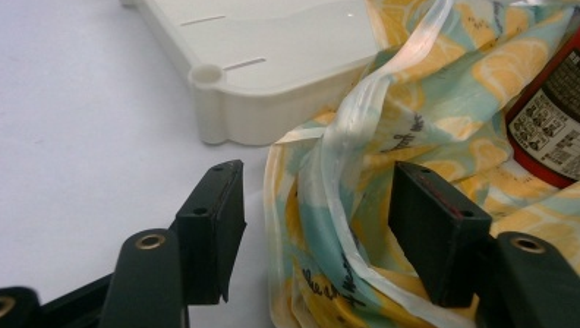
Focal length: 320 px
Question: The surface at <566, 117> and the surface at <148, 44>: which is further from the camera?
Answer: The surface at <148, 44>

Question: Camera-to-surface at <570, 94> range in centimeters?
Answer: 14.5 centimeters

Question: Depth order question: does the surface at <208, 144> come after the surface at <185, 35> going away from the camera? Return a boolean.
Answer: False

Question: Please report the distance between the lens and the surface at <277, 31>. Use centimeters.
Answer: 24.1 centimeters

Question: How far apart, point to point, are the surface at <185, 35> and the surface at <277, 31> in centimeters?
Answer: 6.7 centimeters

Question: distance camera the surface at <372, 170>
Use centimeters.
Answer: 9.7 centimeters

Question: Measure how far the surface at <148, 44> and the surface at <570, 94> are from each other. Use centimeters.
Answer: 24.0 centimeters

